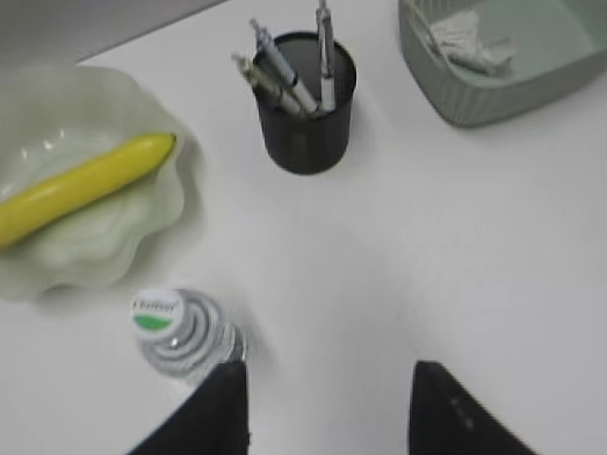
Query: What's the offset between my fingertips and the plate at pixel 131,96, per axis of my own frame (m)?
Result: 0.164 left, 0.017 up, 0.408 forward
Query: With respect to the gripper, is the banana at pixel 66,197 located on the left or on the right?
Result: left
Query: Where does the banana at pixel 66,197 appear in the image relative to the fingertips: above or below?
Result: above
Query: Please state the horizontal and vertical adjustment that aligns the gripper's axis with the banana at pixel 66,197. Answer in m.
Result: 0.213 left, 0.060 down
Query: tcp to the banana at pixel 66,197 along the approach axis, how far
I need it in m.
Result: 0.361
